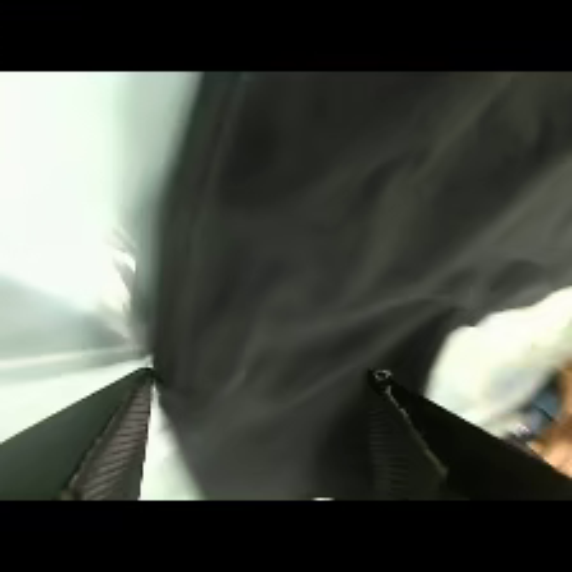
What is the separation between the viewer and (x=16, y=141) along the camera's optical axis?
0.379ft

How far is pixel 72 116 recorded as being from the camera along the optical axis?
120mm

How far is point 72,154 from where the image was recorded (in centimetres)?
12.5

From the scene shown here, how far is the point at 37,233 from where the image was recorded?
0.131 meters

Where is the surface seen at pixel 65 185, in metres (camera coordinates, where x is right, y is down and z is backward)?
(-0.042, -0.023, -0.128)

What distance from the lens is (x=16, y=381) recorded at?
0.503ft

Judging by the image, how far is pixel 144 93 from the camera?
0.418 feet

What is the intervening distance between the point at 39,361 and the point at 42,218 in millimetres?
43

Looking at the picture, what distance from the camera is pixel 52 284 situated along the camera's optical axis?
142 mm

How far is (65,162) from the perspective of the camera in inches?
4.90

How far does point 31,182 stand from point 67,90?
0.020 meters

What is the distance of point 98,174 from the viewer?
0.433 ft

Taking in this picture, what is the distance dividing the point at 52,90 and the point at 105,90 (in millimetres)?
11

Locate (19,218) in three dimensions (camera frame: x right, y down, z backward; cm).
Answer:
(-5.1, -1.6, -12.6)

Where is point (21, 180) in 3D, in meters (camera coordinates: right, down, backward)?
(-0.048, -0.023, -0.121)

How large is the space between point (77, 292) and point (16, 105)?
5.0cm

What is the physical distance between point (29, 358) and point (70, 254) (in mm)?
31
